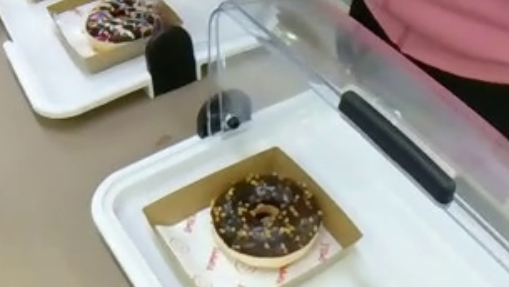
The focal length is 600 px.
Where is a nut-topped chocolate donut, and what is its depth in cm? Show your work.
Position in the image: (264, 217)
Edge pixels: (212, 221), (321, 221)
Span in the image = 321 - 212 = 109 px
True span ≈ 9.2 cm
Depth = focal length · true span / span in the image = 600 · 9.2 / 109 = 50.6 cm
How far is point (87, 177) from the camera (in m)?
0.557
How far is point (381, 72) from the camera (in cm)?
40.2
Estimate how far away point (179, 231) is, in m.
0.521
